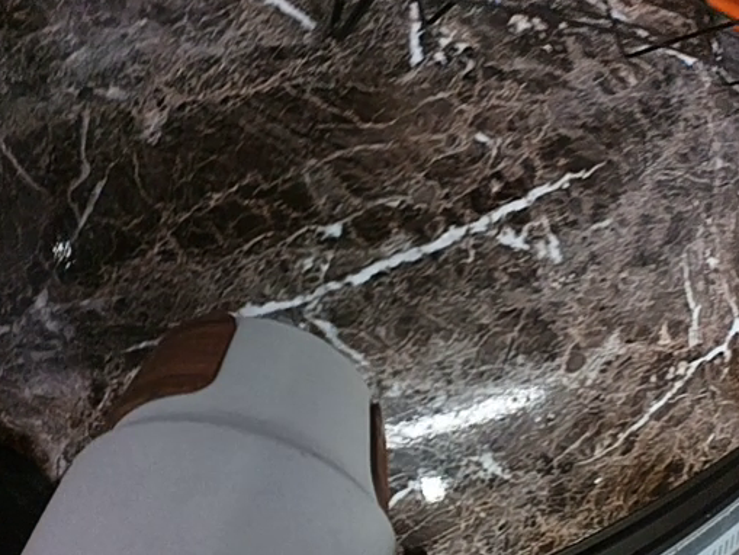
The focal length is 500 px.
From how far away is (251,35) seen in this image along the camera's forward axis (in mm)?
214

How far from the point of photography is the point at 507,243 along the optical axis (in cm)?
25.6

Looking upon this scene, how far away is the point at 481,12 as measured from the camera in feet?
0.824

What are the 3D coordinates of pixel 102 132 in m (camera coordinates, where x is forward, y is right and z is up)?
(0.194, -0.119, 0.065)

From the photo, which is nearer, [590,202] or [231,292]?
[231,292]

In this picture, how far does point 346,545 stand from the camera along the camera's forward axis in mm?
69

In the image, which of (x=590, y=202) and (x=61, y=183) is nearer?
(x=61, y=183)

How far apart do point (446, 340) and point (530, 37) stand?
18.4 cm

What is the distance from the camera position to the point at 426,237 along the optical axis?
241 mm

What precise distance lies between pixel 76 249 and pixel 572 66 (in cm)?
28.9

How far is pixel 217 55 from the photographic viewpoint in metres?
0.209

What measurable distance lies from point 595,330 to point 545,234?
6.8 cm

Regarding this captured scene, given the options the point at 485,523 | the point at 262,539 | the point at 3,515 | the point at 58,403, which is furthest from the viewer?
the point at 485,523

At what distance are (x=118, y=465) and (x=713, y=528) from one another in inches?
18.62

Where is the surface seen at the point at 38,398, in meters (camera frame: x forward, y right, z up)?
(0.186, -0.150, -0.053)

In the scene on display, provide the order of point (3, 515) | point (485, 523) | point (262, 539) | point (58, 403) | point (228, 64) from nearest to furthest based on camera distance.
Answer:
1. point (262, 539)
2. point (3, 515)
3. point (58, 403)
4. point (228, 64)
5. point (485, 523)

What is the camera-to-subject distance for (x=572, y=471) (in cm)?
27.3

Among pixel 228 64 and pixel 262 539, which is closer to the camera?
pixel 262 539

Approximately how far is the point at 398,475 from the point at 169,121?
0.664 feet

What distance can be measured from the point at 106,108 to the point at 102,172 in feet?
0.098

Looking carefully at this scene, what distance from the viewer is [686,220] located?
0.304 metres

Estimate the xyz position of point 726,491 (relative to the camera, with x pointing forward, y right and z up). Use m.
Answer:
(0.335, 0.319, -0.187)

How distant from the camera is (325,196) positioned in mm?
226
